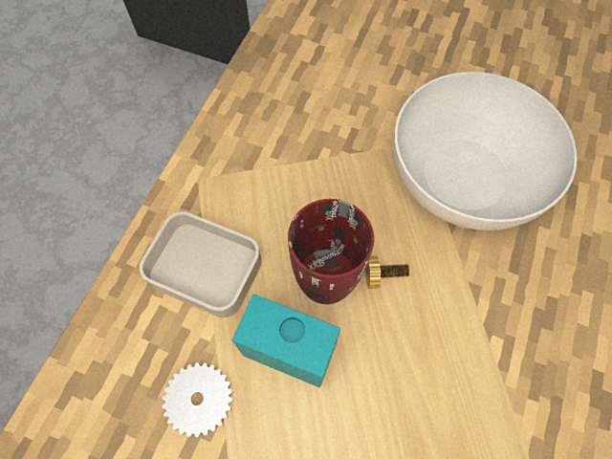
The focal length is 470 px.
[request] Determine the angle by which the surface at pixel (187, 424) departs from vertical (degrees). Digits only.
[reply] 90
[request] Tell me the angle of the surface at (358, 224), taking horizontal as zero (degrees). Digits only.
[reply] 89
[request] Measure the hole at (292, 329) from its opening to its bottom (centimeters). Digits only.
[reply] 0.7
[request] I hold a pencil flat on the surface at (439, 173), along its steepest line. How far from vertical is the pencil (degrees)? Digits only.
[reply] 90
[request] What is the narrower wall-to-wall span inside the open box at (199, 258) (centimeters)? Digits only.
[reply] 6.6
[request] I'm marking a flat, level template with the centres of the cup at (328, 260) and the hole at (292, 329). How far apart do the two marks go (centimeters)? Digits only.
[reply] 6.9
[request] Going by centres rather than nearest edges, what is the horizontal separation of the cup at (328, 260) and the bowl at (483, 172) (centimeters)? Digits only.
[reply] 17.9
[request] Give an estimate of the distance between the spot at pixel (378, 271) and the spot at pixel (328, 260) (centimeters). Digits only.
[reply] 4.9
